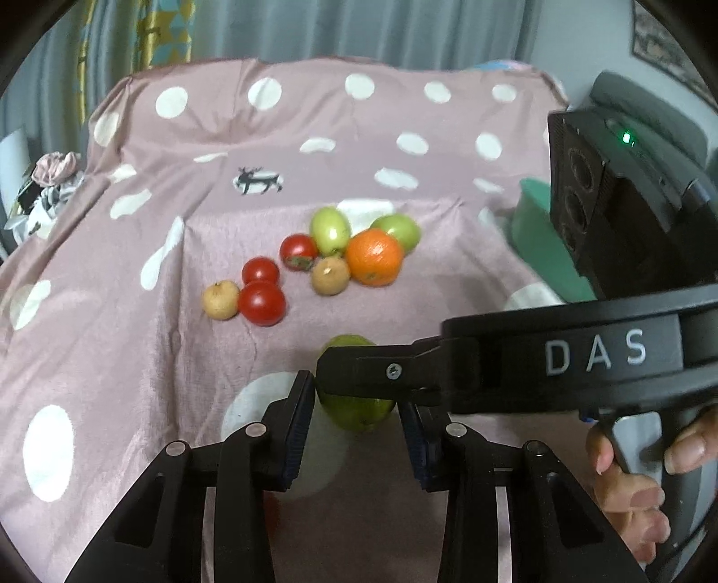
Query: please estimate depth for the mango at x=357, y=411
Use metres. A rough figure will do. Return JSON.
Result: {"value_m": 0.10}
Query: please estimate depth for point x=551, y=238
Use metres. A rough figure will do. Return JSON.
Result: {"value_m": 0.21}
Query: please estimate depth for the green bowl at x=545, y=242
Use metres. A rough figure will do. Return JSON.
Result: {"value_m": 0.21}
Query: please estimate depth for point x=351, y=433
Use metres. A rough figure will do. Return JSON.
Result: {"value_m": 0.13}
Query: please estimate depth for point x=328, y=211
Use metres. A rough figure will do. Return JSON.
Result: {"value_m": 0.22}
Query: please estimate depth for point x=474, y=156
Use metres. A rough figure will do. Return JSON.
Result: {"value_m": 0.51}
